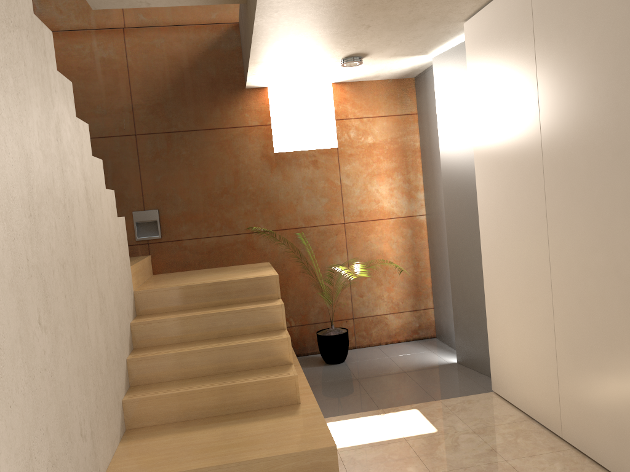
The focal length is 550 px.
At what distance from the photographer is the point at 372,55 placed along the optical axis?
4.23 m

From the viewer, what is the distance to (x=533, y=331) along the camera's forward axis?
3.13 m

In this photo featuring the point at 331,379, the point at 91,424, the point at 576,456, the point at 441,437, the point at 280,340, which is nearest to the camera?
the point at 91,424

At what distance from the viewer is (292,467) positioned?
8.95 feet

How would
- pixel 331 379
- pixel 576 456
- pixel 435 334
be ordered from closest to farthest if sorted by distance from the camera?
1. pixel 576 456
2. pixel 331 379
3. pixel 435 334

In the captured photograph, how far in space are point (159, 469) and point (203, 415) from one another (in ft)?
2.03

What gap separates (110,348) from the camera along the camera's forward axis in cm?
307

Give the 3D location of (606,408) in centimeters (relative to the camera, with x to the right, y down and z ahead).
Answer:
(137, 81, 255)

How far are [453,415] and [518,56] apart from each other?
216 centimetres

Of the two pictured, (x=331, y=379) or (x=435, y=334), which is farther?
(x=435, y=334)

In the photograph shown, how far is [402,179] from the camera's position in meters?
5.23

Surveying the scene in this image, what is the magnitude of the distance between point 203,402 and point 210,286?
0.96 metres

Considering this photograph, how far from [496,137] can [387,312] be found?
2.40m

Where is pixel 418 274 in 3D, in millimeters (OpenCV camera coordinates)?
(1006, 373, 5294)

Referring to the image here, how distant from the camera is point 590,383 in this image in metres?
2.66

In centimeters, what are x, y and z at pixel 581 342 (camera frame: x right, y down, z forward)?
(131, 52, 269)

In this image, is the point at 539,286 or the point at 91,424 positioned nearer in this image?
the point at 91,424

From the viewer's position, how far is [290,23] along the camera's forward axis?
3297 millimetres

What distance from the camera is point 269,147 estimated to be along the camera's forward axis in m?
5.02

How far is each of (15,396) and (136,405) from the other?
61.0 inches

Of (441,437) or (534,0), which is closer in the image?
(534,0)

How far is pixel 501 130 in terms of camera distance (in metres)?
3.24

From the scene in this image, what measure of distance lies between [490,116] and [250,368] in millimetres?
2212
